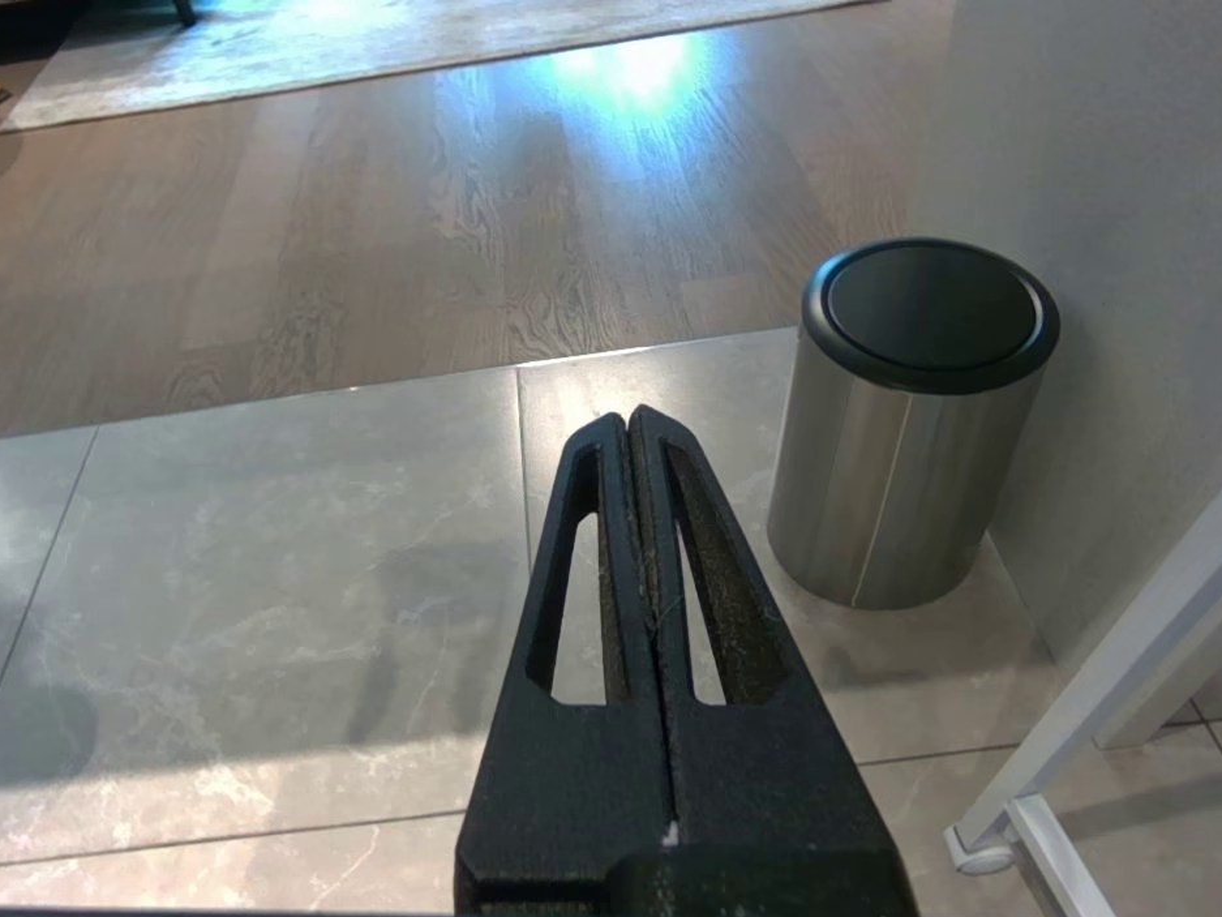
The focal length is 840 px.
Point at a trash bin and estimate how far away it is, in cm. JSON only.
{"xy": [926, 341], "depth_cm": 67.0}
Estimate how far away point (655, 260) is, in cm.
124.1
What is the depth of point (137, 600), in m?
0.946
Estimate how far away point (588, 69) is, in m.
1.655
